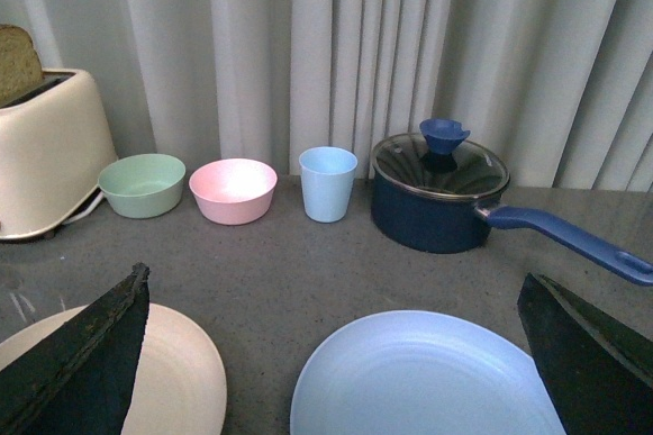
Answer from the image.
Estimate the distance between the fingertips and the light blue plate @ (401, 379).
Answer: about 0.334 meters
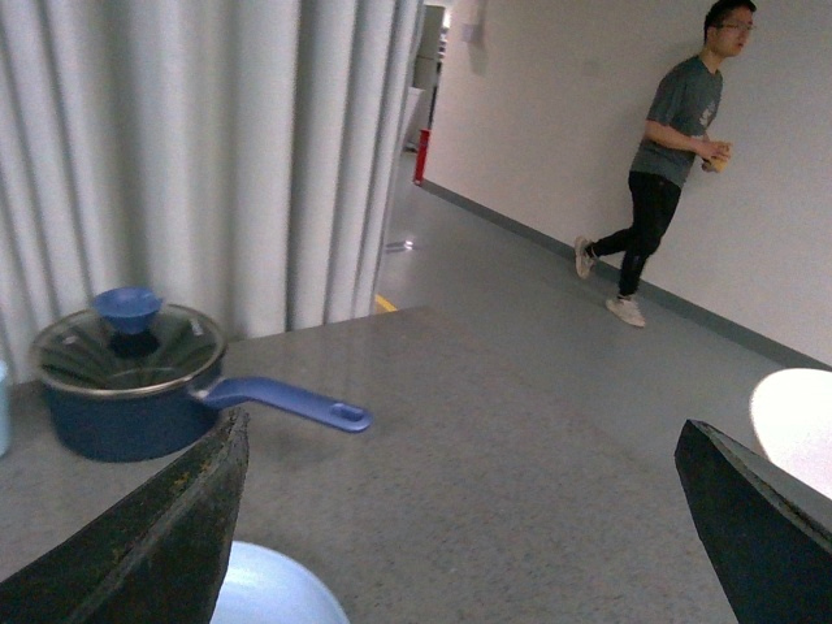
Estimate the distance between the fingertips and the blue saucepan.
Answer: about 0.440 meters
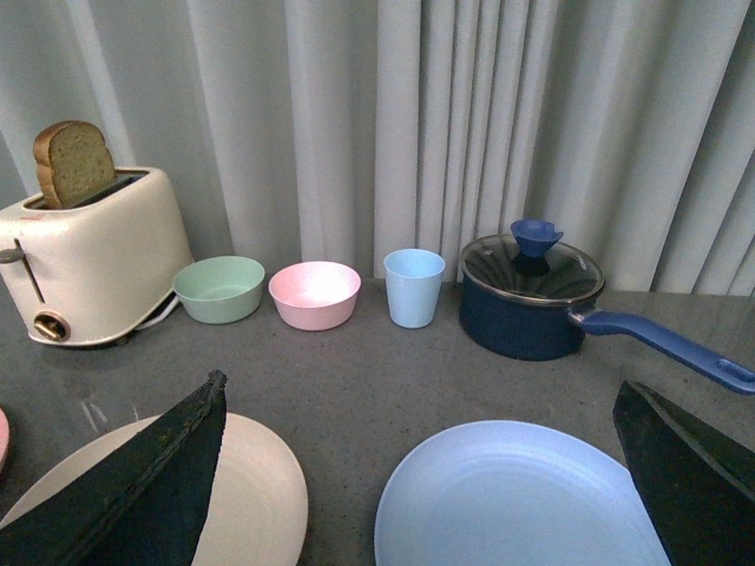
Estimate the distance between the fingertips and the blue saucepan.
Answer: about 0.447 meters
